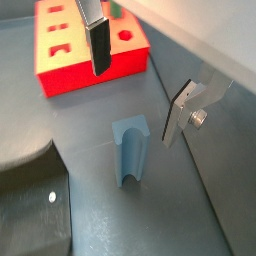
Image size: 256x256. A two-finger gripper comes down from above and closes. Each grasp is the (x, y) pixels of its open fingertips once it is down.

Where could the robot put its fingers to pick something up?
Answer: [[96, 157], [160, 137]]

